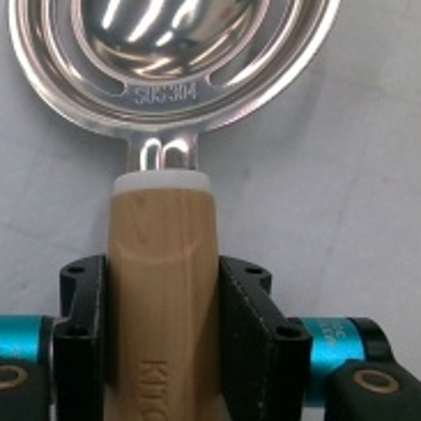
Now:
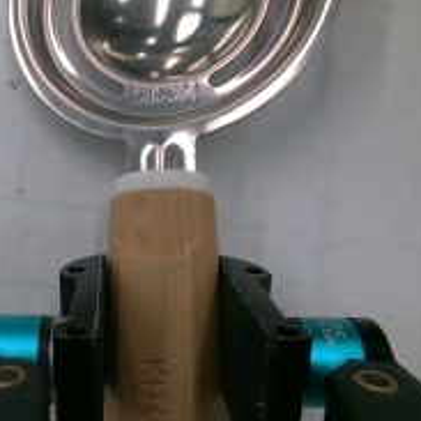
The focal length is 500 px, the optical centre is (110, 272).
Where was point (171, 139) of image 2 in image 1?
moved
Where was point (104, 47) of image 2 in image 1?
moved
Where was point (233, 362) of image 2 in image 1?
on the gripper
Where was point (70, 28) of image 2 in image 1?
moved
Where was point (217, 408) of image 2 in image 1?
on the gripper
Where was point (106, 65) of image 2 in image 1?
moved
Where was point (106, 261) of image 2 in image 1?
on the gripper
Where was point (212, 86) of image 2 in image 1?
moved
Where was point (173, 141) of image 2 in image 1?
moved
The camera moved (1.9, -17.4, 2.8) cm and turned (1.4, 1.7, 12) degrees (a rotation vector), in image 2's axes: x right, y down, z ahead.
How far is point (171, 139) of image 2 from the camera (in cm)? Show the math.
Same point in image 1: it moved, so can't triangulate
Estimated depth: about 9.7 cm
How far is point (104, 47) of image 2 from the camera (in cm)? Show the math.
Same point in image 1: it moved, so can't triangulate
Estimated depth: about 10.4 cm
